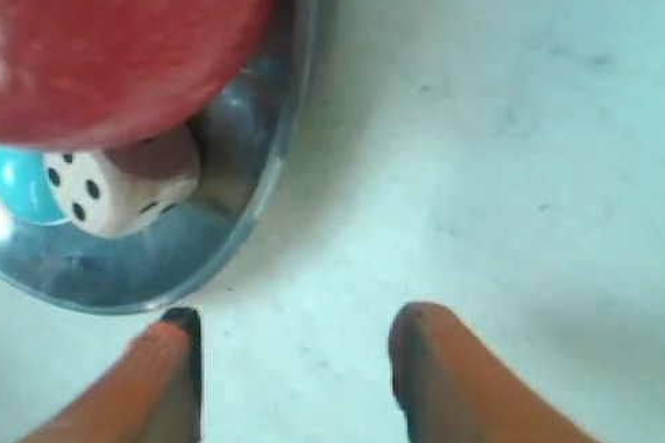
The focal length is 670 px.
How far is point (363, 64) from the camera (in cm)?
14.1
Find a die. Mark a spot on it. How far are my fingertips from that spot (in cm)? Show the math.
Where the fingertips would meet: at (307, 355), depth ~ 12.0 cm
Die: at (113, 192), depth ~ 16.2 cm
Forward = object depth - fingertip depth = 16.2 - 12.0 = 4.2 cm
Right of the fingertips ~ -4.7 cm
Down from the fingertips ~ -2.8 cm
Straight-line distance = sqrt(forward**2 + right**2 + down**2) = sqrt(4.2**2 + (-4.7)**2 + (-2.8)**2) = 6.9 cm
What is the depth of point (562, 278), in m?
0.134
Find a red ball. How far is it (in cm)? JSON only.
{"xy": [68, 14], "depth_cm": 9.9}
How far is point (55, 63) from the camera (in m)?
0.101
